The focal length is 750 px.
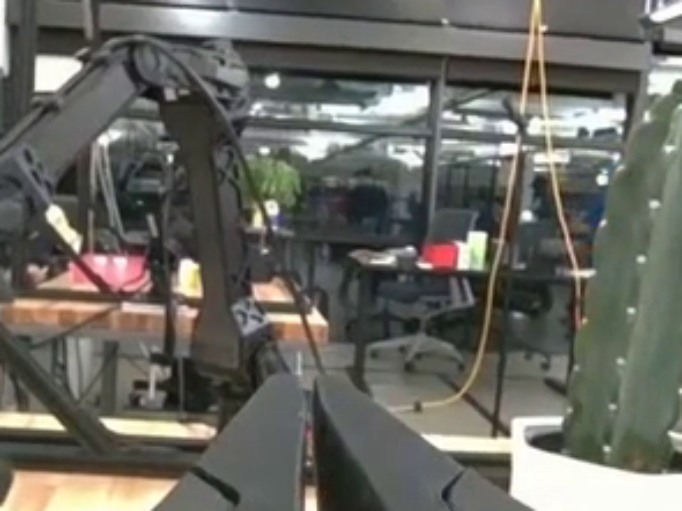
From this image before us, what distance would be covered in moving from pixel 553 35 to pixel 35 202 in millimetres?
4678

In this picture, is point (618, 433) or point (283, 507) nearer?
point (283, 507)

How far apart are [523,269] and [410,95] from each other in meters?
1.28

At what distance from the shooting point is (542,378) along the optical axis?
14.538 ft

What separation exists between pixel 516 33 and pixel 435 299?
5.617ft

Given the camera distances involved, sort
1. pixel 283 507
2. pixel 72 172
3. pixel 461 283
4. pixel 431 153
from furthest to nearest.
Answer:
pixel 431 153 → pixel 461 283 → pixel 72 172 → pixel 283 507

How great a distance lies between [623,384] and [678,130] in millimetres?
149

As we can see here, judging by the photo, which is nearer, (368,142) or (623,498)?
(623,498)

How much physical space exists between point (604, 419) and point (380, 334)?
408.9 centimetres

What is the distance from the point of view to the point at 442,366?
443.9 cm

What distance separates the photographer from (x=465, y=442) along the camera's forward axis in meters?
0.90

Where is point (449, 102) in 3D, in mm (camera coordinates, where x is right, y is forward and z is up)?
(641, 4731, 921)

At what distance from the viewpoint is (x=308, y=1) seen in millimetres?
4603

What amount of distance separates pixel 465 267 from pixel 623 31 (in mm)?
1877

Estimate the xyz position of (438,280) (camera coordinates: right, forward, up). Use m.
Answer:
(0.525, 4.299, -0.145)

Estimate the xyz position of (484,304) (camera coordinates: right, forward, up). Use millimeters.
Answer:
(765, 4225, -268)

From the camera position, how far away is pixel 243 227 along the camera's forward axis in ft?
2.25

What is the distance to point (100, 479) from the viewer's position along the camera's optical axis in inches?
27.60

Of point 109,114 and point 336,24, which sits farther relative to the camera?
point 336,24

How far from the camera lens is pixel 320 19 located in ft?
15.13

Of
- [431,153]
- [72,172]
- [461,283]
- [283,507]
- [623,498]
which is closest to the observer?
[283,507]

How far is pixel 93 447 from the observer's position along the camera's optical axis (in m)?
0.72

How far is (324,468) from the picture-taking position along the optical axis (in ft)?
0.30
